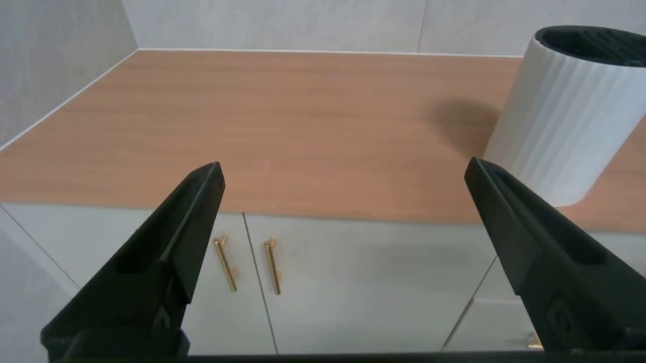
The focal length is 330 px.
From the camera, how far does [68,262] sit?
0.651 metres

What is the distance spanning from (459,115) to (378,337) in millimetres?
550

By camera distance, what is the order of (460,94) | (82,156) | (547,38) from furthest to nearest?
1. (460,94)
2. (82,156)
3. (547,38)

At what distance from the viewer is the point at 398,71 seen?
32.03 inches

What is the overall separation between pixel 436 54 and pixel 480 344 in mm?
745

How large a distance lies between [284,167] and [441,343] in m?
0.608

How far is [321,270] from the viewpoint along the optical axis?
584 millimetres

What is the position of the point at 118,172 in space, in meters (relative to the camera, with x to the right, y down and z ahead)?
(-0.320, -0.020, 0.513)

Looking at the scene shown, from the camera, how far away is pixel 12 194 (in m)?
0.482

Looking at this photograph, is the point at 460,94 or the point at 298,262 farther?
the point at 460,94

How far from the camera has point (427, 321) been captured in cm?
70.8

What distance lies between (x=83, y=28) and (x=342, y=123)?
61.3 centimetres

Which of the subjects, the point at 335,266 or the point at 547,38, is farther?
the point at 335,266

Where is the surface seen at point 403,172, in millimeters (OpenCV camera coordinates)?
(126, -20, 511)

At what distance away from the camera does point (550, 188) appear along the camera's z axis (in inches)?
16.90

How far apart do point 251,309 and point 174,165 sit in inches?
15.08

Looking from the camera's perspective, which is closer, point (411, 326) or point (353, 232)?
point (353, 232)

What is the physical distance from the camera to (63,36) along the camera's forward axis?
2.188 feet

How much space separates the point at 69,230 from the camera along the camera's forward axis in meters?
0.551

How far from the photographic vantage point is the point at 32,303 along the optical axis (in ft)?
2.113

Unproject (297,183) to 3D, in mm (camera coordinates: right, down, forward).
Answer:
(-37, -4, 491)

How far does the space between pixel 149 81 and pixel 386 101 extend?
54.8 centimetres

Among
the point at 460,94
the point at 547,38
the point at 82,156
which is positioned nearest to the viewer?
the point at 547,38
